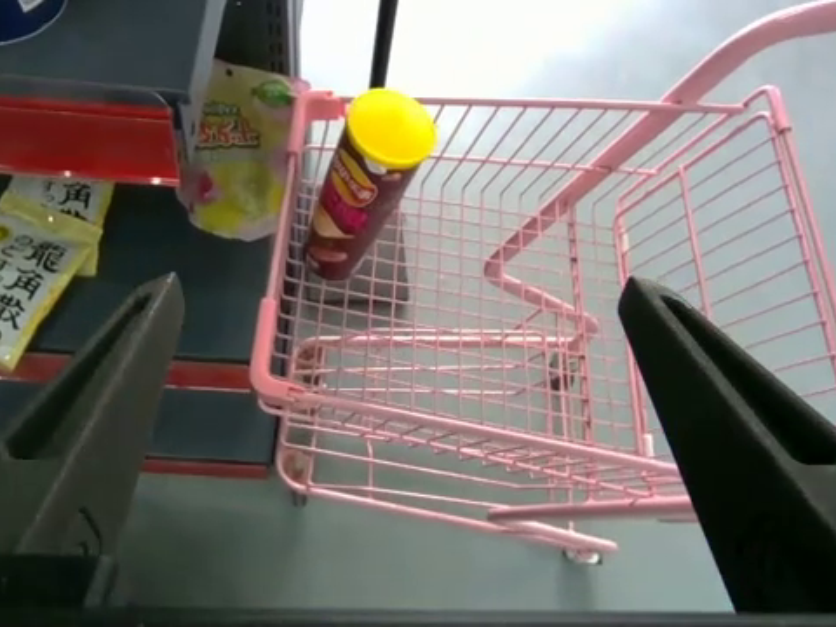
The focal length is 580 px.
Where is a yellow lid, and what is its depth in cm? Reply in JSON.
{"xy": [389, 124], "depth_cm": 42.2}
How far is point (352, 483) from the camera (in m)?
1.096
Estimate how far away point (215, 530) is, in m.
1.066
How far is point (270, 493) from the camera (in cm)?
109.5
